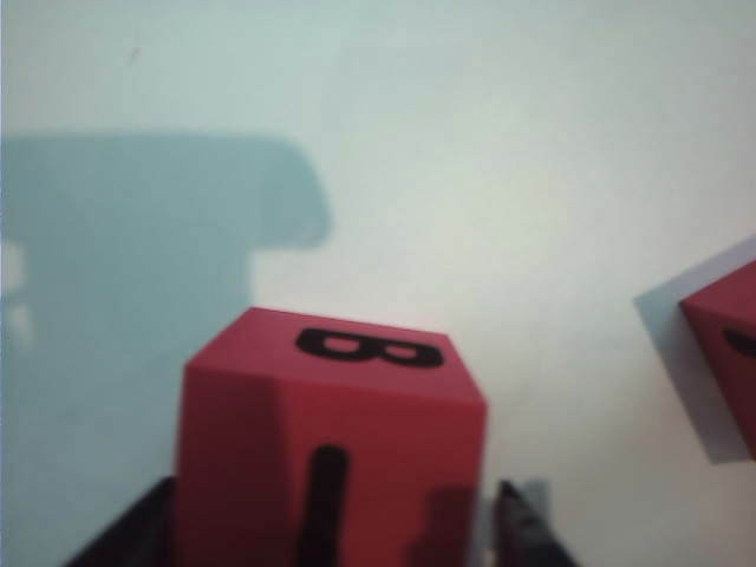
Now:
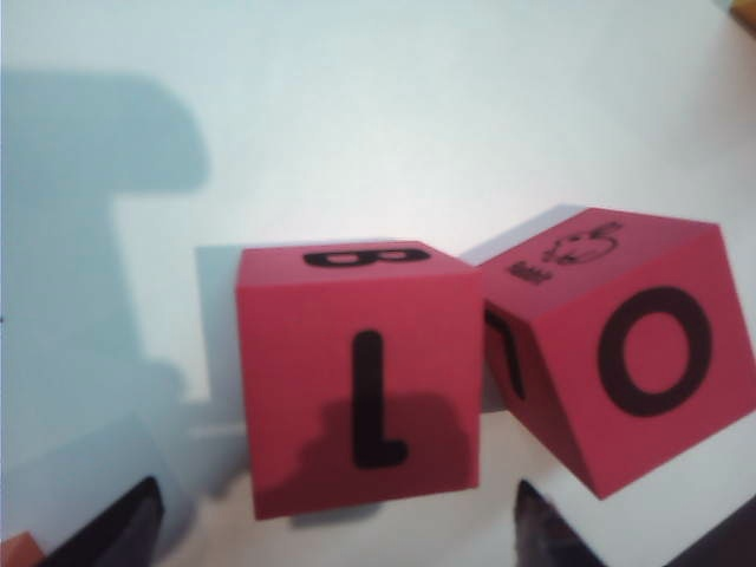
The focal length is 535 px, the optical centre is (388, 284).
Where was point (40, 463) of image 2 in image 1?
hidden
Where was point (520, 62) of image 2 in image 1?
out of view
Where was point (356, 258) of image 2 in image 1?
moved
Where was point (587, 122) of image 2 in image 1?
out of view
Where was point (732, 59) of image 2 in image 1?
out of view
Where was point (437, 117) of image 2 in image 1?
out of view
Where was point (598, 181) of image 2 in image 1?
out of view
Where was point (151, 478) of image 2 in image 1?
on the gripper
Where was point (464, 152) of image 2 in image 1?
out of view
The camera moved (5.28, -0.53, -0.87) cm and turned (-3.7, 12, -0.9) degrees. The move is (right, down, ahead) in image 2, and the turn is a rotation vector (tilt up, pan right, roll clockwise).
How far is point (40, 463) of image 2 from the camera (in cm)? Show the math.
Match in image 1: hidden, so can't triangulate
Depth by eye ~ 15.5 cm
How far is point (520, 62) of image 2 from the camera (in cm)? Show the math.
Match in image 1: out of view, so can't triangulate
Depth by eye ~ 16.3 cm
